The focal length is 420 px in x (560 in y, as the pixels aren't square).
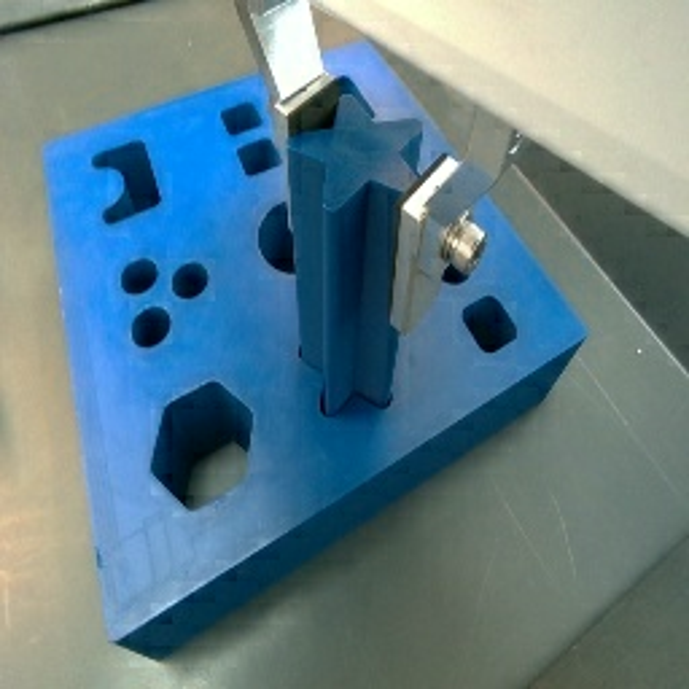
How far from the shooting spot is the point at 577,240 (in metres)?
0.298

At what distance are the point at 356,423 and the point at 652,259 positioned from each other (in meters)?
0.210

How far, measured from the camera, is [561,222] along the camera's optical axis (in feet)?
1.002

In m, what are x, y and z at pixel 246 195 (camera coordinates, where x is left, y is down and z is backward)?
(0.052, -0.064, -0.241)

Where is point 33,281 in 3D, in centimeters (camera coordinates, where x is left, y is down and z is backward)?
(19.8, -3.1, -27.2)

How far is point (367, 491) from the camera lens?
7.16 inches

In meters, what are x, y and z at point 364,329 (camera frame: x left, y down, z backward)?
(-0.010, -0.004, -0.154)

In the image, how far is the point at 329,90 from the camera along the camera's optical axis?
0.127m

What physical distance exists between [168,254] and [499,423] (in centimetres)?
18.9

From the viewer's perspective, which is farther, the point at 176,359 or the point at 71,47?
the point at 71,47

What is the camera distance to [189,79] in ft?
1.221

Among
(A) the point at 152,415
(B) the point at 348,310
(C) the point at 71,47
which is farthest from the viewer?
(C) the point at 71,47

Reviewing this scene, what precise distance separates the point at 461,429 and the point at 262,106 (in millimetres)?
201

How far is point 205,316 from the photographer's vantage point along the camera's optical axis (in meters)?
0.204

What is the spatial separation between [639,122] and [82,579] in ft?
0.786

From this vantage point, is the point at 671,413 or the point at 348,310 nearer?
the point at 348,310

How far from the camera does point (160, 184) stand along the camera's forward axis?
0.797ft

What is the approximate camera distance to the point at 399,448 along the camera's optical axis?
17.9 centimetres

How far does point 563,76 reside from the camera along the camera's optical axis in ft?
0.217

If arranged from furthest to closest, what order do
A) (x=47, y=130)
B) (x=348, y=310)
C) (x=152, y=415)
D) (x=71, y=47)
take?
(x=71, y=47) > (x=47, y=130) > (x=152, y=415) > (x=348, y=310)

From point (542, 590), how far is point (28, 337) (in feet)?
1.004

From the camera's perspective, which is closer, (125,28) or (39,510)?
(39,510)

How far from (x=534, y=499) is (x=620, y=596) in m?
0.049
